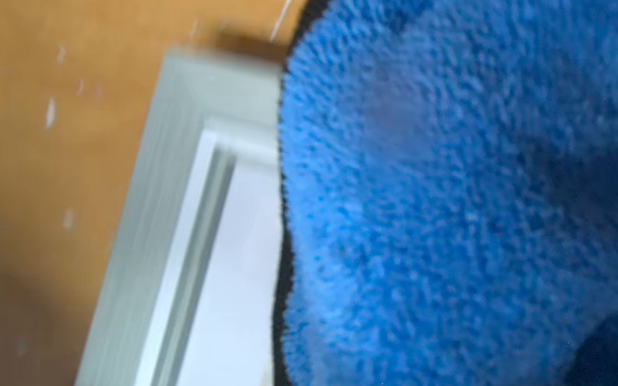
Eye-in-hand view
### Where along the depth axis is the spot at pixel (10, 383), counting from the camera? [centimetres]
18.0

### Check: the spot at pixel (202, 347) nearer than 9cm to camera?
No

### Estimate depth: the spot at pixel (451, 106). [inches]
2.9

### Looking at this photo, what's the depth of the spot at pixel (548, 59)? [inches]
3.0

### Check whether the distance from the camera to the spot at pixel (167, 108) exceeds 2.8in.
Yes

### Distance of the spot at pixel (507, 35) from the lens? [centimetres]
7.5

